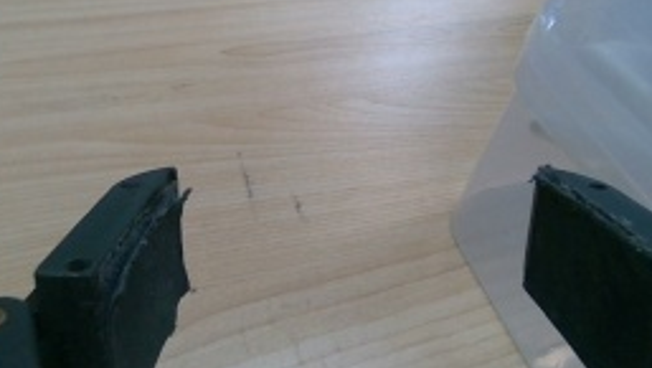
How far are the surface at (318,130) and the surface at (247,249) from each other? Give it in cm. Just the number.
8.5

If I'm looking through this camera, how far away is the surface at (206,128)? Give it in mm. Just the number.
284

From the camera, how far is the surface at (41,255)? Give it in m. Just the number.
0.223

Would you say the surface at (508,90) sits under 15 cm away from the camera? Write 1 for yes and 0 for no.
0

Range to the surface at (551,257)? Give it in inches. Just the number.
3.8

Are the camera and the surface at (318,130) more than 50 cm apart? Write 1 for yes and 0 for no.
0

